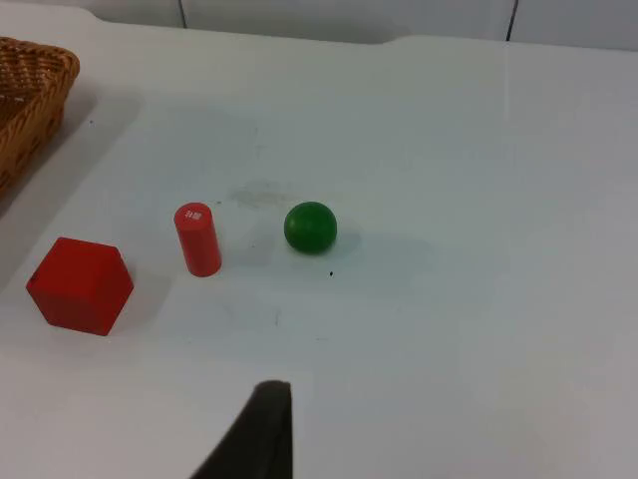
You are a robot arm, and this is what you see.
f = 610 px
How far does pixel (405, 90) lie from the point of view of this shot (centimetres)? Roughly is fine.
66
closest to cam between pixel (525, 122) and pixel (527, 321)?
pixel (527, 321)
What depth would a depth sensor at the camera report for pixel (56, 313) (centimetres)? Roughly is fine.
44
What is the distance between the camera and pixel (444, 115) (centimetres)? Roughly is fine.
63
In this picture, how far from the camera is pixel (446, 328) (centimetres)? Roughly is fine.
46
